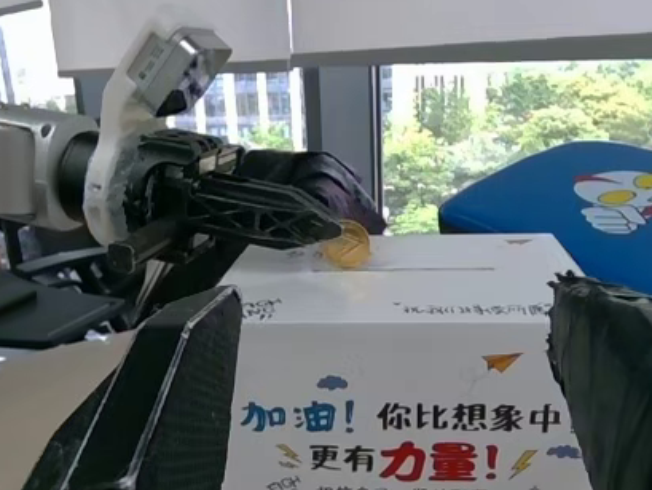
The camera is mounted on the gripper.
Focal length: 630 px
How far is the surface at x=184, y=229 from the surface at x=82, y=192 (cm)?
Around 5.5 centimeters.

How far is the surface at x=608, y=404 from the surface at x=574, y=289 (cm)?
Around 1.9 centimeters.

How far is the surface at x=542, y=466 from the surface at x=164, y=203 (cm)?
Around 19.9 centimeters.

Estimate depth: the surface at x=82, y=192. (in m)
Around 0.308 meters.

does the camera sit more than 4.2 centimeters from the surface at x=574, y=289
Yep.

